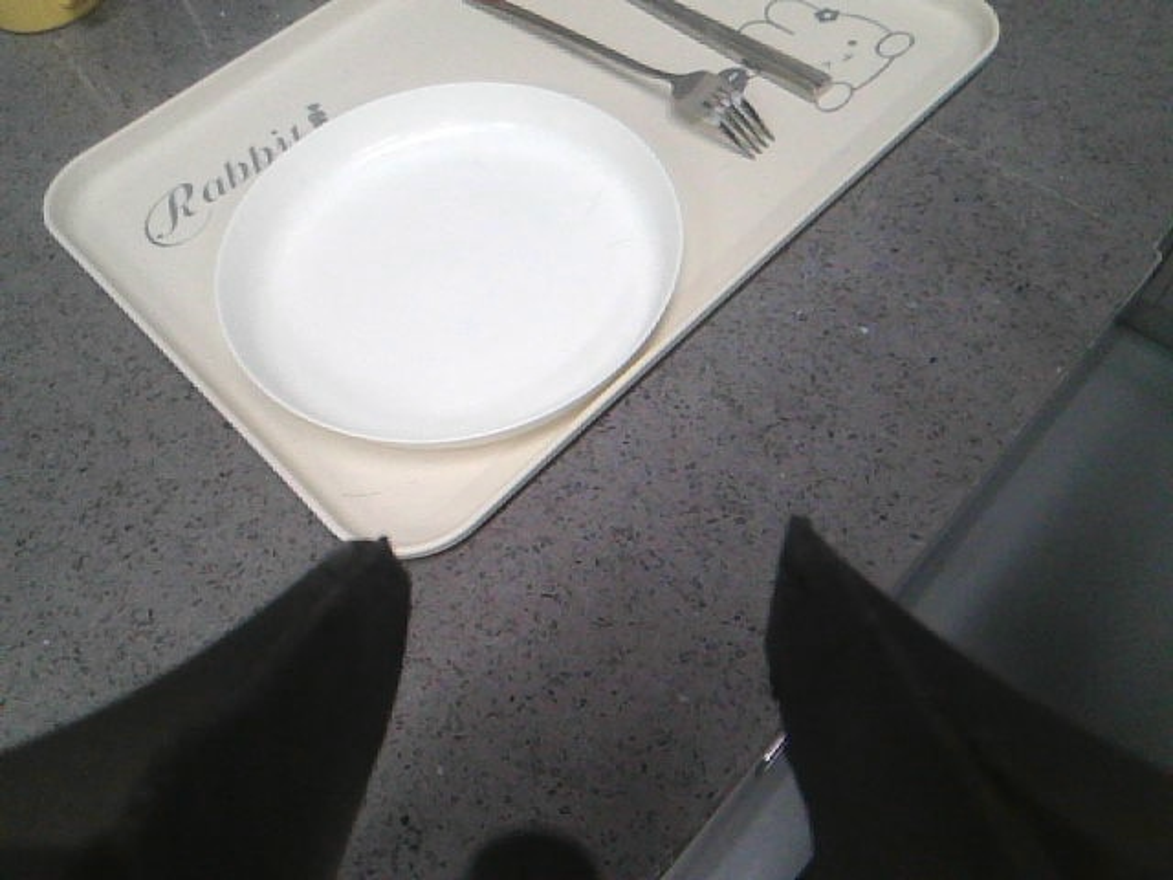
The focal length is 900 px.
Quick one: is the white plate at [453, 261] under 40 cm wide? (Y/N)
Y.

